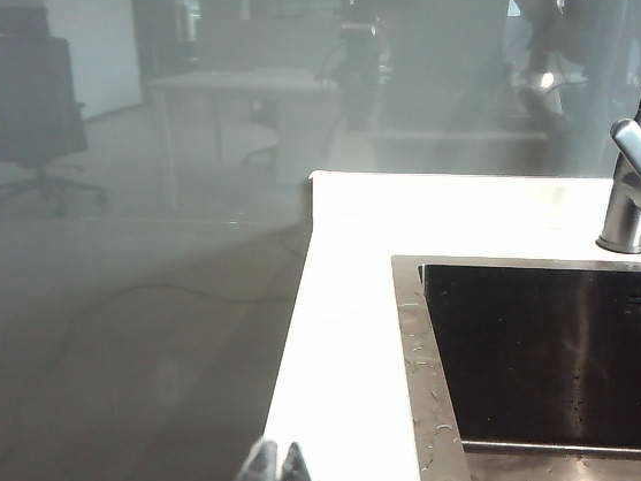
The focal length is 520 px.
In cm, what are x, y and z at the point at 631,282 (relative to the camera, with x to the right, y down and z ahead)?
(29.8, 4.0, 49.6)

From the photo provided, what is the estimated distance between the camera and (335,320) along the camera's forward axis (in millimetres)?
401

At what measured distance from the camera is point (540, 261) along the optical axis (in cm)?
51.4

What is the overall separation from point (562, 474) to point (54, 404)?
0.68 m

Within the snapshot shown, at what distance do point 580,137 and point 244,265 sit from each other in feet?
1.43

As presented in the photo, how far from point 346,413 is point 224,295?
0.43m

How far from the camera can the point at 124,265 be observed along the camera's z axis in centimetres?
68.9

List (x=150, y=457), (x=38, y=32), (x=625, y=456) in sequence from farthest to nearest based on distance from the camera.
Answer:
1. (x=150, y=457)
2. (x=38, y=32)
3. (x=625, y=456)

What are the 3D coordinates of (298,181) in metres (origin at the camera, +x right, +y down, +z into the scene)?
(-0.027, -0.073, 0.641)

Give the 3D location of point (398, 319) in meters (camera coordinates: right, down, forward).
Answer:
(0.060, 0.061, 0.400)

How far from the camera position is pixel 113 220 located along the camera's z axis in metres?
0.67

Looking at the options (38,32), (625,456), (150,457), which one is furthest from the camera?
(150,457)

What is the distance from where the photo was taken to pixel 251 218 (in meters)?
0.66

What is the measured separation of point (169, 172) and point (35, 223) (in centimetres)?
19.1

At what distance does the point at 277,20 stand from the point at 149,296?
0.39 meters

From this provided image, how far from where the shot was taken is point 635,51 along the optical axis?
0.57 meters

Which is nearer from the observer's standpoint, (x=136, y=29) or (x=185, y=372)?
(x=136, y=29)

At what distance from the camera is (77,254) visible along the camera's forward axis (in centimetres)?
68.8

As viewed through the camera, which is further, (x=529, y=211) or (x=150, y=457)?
(x=150, y=457)

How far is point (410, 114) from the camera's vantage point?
1.999ft

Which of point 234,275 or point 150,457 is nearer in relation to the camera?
point 234,275

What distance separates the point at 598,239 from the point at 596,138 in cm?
12.3

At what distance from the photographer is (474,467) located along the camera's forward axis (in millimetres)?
529
